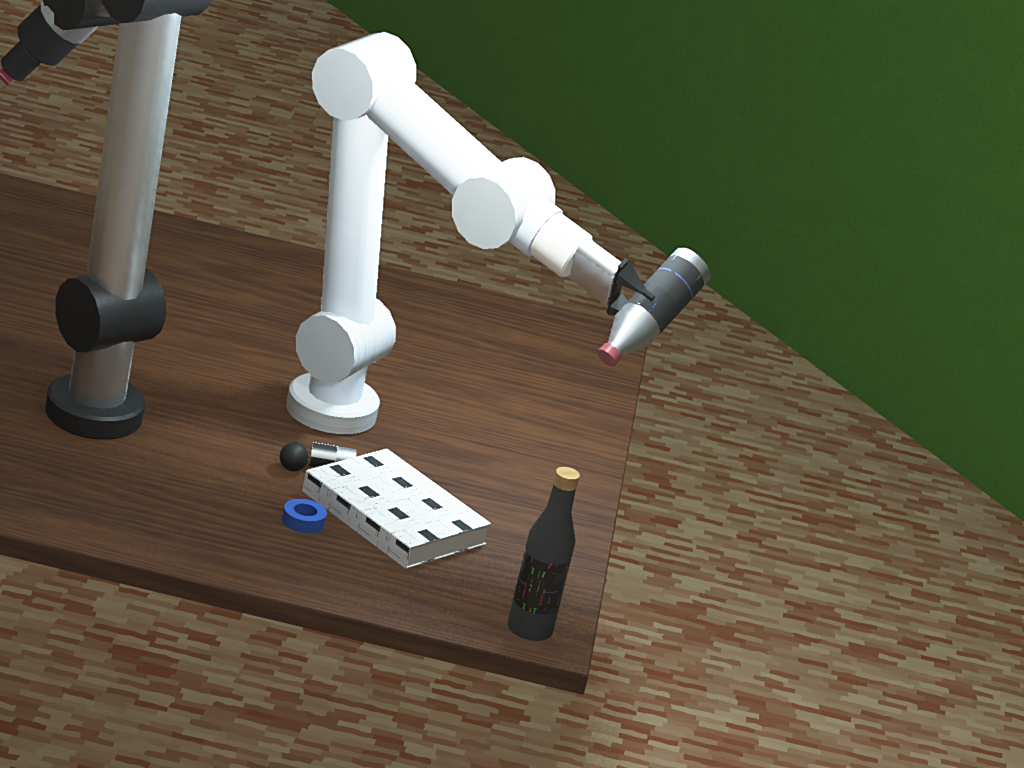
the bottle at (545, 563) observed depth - 12.0 ft
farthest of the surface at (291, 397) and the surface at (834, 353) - the surface at (834, 353)
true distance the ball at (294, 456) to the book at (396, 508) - 0.6 ft
